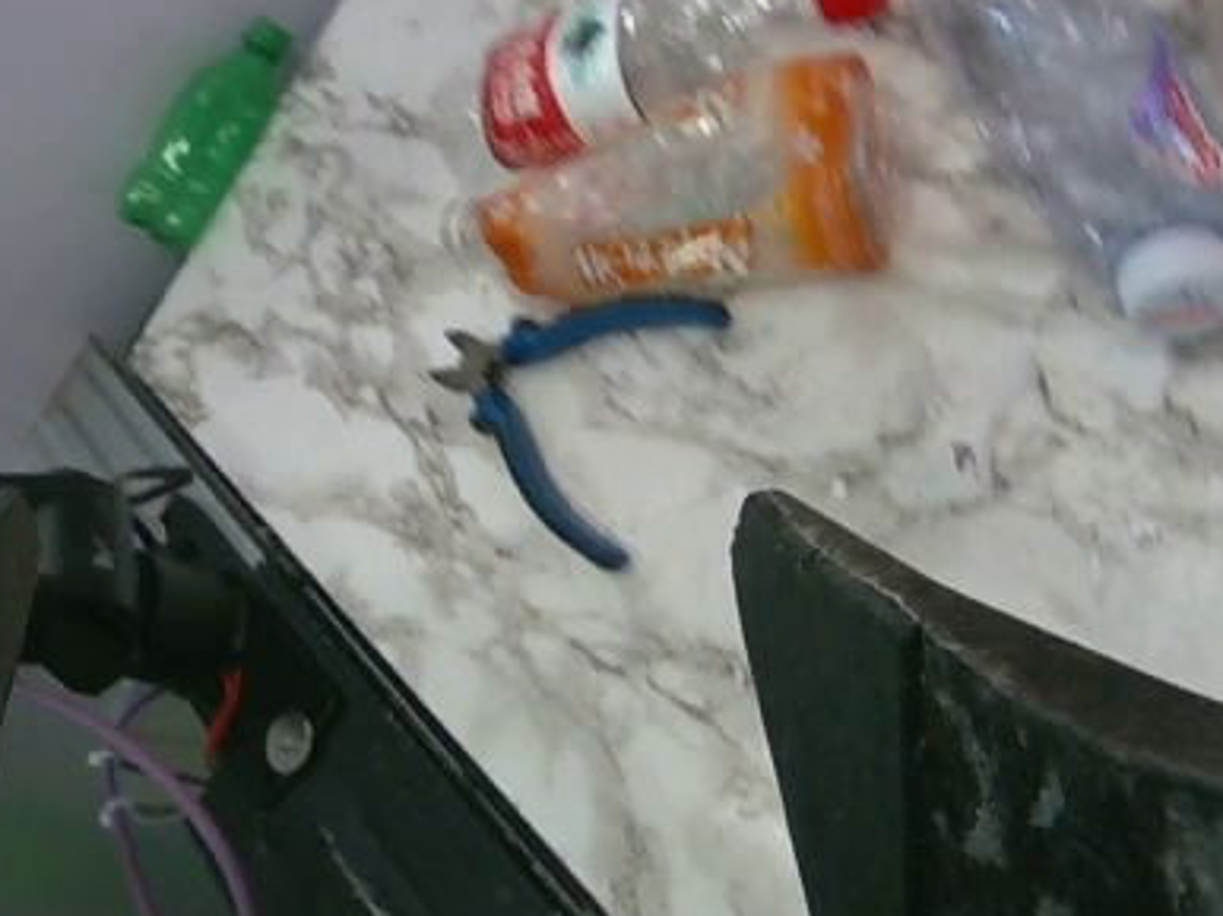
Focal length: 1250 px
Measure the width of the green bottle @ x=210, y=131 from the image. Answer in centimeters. Approximately 6.0 centimetres.
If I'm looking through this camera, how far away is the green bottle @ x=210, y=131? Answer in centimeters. The depth is 80.4 centimetres.
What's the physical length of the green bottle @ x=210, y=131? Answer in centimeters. close to 15.8 centimetres
